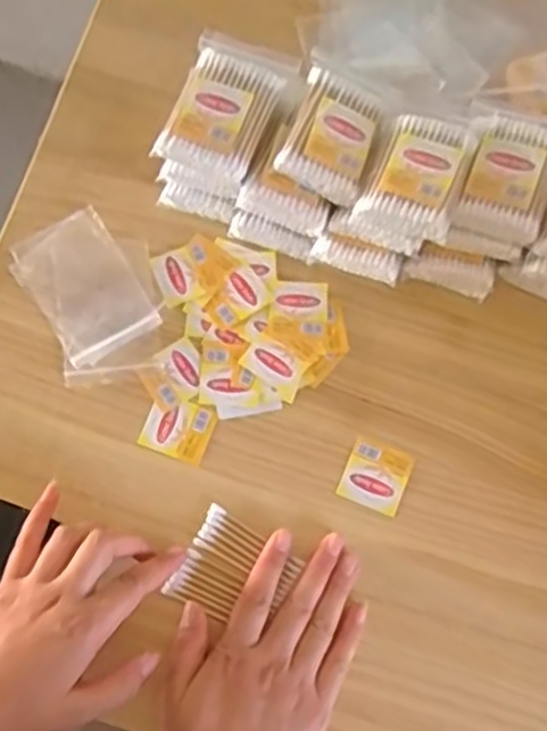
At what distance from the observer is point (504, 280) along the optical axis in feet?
1.909

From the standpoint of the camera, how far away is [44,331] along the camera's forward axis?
0.534m

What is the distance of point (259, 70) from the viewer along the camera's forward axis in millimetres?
542

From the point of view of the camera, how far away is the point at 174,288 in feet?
1.825

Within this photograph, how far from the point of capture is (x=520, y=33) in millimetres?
635

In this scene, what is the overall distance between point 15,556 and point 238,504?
0.145 metres

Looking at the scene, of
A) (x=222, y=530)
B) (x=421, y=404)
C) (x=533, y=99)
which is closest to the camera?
(x=222, y=530)

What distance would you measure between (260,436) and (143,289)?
0.422ft

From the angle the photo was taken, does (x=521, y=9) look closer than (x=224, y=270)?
No

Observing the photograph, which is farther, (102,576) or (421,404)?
(421,404)

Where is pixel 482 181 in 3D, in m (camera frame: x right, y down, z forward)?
(0.124, -0.108, 0.538)

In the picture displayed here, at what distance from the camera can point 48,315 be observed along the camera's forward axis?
0.538m

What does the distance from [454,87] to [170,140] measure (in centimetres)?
21.4

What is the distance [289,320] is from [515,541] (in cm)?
20.3

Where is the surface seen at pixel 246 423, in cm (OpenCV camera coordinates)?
(-1.9, 3.9, 53.2)

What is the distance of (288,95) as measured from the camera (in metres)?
0.545

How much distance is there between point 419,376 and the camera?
21.96 inches

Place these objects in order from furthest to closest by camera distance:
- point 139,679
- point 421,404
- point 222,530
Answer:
point 421,404 > point 222,530 > point 139,679

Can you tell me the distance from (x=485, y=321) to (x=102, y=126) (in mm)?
299

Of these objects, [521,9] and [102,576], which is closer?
[102,576]

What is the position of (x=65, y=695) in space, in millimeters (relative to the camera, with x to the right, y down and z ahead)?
(-113, 180, 407)

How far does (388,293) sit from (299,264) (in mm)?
63

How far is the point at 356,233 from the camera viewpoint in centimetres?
54.4
